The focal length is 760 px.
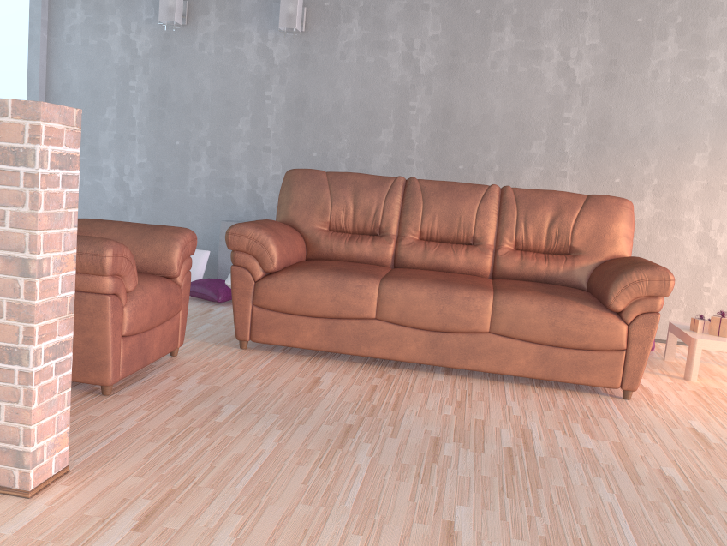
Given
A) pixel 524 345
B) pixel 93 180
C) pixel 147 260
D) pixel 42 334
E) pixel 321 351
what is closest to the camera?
pixel 42 334

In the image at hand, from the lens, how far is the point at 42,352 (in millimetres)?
2019

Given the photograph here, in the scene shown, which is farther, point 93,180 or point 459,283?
point 93,180

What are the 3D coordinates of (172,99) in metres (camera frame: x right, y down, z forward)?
(-1.42, -1.29, 5.61)

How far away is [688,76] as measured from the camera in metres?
5.07

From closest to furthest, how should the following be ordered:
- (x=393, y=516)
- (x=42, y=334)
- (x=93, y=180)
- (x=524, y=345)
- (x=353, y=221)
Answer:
(x=42, y=334) → (x=393, y=516) → (x=524, y=345) → (x=353, y=221) → (x=93, y=180)

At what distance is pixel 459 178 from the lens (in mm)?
5367

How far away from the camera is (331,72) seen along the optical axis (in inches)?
213

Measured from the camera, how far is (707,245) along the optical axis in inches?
204

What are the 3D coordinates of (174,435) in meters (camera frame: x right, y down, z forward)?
(-0.66, 0.56, 2.61)

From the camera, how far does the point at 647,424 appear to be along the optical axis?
3293 mm

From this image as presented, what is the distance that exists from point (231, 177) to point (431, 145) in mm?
1483

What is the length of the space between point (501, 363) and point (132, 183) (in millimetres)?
3349

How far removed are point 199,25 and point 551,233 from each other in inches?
118

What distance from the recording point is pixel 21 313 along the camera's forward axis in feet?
6.47

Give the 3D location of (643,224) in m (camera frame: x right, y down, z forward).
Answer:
(1.90, -0.33, 5.22)

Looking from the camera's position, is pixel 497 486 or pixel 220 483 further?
pixel 497 486

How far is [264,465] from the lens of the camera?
2423 mm

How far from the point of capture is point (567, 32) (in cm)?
516

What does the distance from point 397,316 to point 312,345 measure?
0.47 meters

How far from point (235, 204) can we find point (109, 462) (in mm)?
3488

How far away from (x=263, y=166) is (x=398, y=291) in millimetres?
2212

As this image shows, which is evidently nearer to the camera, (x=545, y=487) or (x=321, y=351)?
(x=545, y=487)
